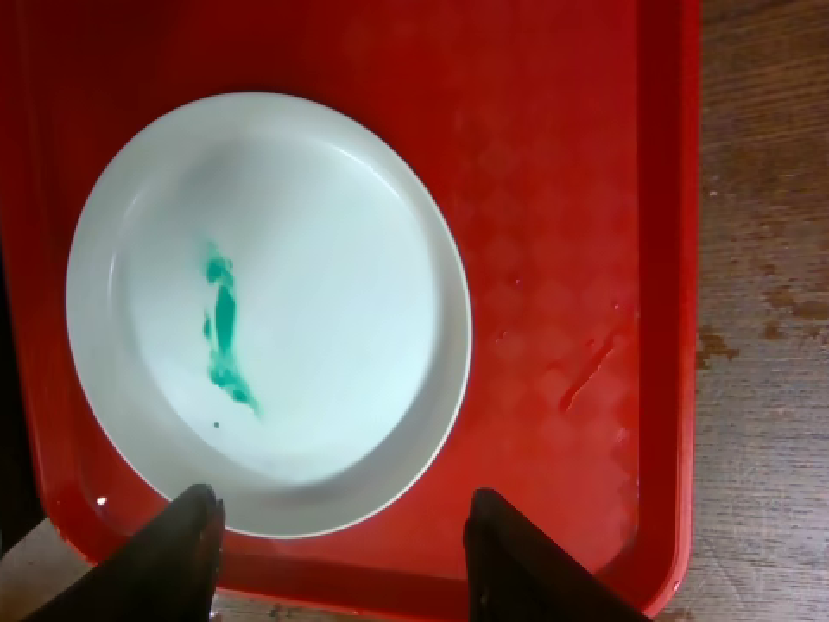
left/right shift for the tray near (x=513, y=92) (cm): right by 6.5
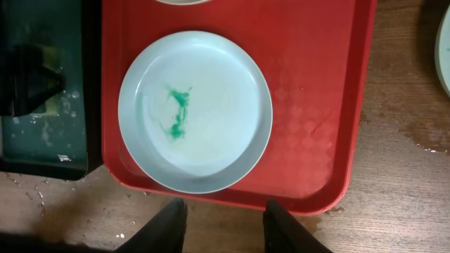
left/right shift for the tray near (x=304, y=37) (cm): right by 8.8
